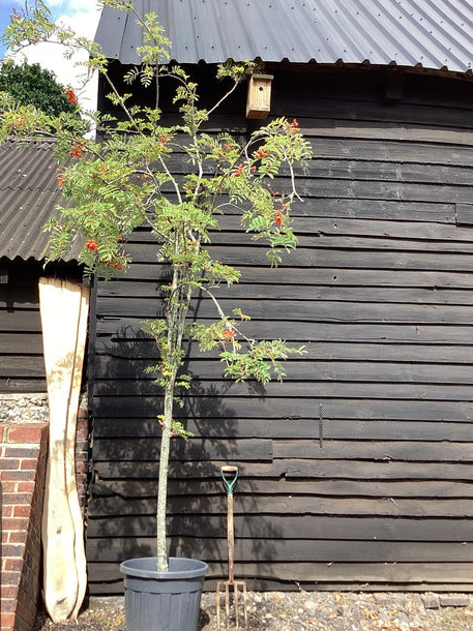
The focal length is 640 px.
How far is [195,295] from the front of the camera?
5132 mm

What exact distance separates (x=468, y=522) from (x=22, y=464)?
3.46m

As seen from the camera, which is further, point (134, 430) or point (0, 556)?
point (134, 430)

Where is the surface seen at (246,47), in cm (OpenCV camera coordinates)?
(9, -225, 528)

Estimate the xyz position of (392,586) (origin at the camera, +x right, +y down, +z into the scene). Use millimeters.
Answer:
(1218, 2110, 5014)

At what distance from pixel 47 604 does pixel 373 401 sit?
286cm

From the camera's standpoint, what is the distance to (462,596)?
505cm

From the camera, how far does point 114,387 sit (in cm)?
496

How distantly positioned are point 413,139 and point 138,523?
3.93 meters

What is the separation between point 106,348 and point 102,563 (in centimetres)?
162

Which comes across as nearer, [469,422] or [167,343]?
[167,343]

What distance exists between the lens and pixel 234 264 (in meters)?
5.20

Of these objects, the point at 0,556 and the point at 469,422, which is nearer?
the point at 0,556

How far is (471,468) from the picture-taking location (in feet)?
17.0

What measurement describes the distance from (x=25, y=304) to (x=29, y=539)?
6.81 ft

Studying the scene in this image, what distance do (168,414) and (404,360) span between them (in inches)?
83.4

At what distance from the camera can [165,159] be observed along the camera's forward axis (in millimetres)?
5279

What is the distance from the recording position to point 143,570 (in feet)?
13.1

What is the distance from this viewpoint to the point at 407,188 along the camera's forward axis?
5.45m

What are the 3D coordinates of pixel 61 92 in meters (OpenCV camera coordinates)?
(-6.28, -8.01, 22.64)

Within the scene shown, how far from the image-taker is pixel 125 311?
5.06 m
